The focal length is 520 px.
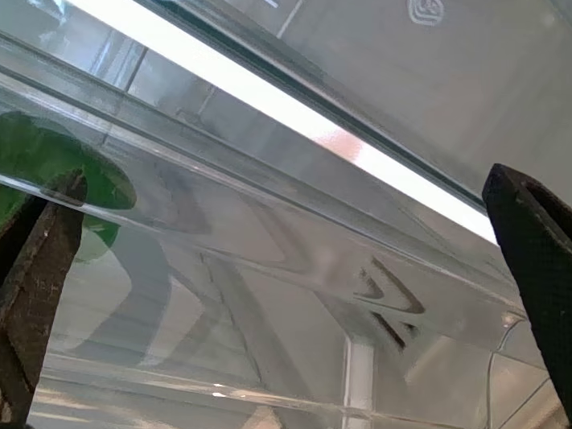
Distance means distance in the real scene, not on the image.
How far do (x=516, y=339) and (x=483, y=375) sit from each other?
2.7 centimetres

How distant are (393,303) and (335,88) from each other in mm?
148

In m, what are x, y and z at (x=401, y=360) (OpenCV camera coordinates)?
(0.068, 0.088, 0.321)

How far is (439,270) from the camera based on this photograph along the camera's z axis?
1.030 ft

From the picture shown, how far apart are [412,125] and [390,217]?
52 millimetres

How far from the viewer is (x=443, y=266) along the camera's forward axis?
0.313m

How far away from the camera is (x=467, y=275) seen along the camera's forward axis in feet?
1.028

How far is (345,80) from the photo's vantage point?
0.772 feet

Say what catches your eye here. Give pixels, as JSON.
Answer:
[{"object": "clear fridge drawer", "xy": [228, 147]}]

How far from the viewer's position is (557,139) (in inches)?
11.10

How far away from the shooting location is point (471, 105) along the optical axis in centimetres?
26.9

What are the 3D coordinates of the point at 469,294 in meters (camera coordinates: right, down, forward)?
(0.106, 0.047, 0.313)

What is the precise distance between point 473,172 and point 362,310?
107 millimetres

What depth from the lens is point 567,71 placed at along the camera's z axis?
10.55 inches

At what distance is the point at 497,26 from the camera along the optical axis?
246mm
